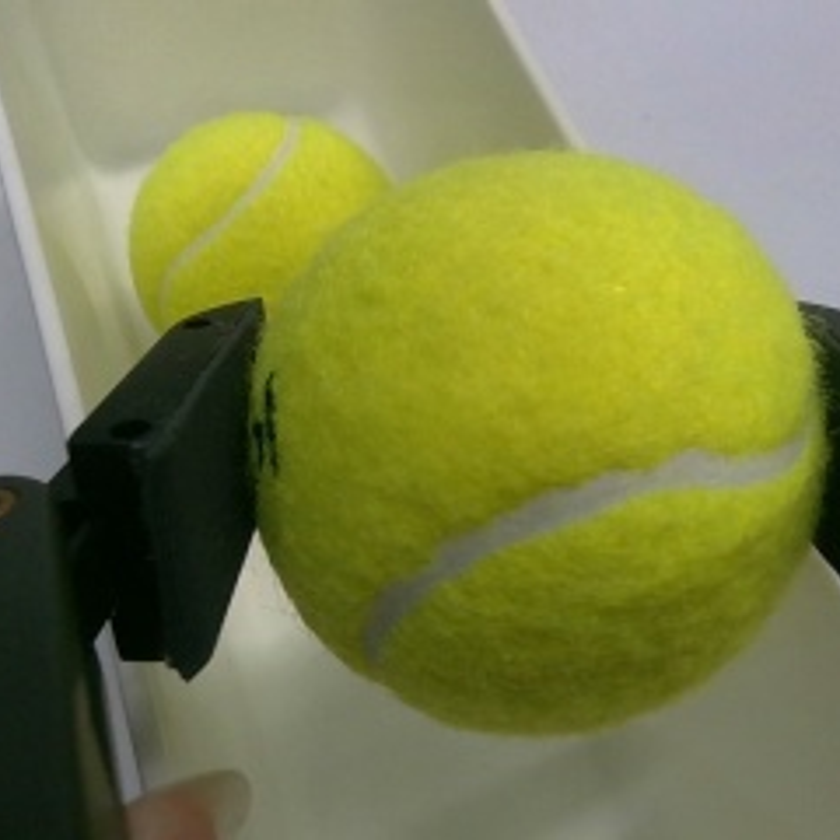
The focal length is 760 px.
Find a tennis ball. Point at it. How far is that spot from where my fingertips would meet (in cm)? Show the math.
Where the fingertips would meet: pixel (505, 387), depth ≈ 10.8 cm
Tennis ball: pixel (537, 411), depth ≈ 5.8 cm
Forward = object depth - fingertip depth = 5.8 - 10.8 = -5.0 cm
Right of the fingertips ≈ 0.0 cm
Down from the fingertips ≈ 0.4 cm
Total distance = √(forward² + right² + down²) = √((-5.0)² + 0.0² + 0.4²) = 5.0 cm
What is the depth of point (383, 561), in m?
0.06
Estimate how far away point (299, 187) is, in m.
0.16
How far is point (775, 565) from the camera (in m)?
0.07
